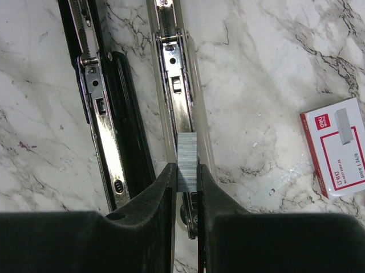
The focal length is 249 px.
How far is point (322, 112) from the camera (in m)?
0.178
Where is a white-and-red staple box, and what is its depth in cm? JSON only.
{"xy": [339, 145], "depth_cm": 18.1}
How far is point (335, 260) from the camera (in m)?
0.030
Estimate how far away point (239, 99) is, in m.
0.189
